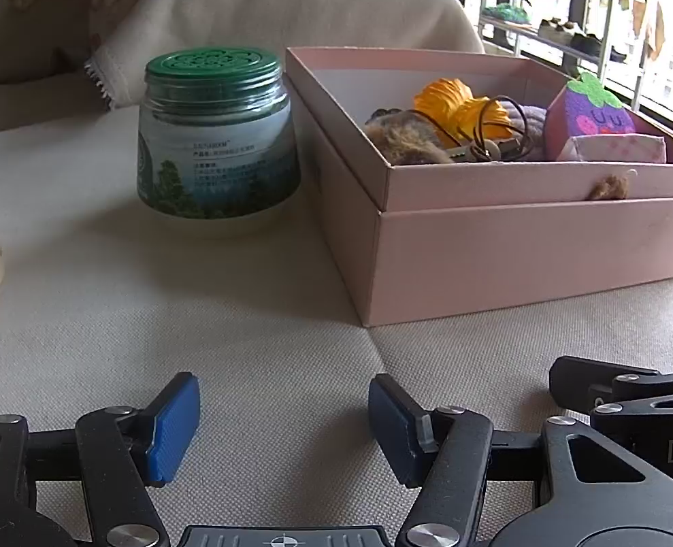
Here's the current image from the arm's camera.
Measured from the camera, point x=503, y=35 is 284 cm away.
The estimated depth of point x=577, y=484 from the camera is 7 cm.
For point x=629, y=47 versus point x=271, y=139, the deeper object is point x=629, y=47.
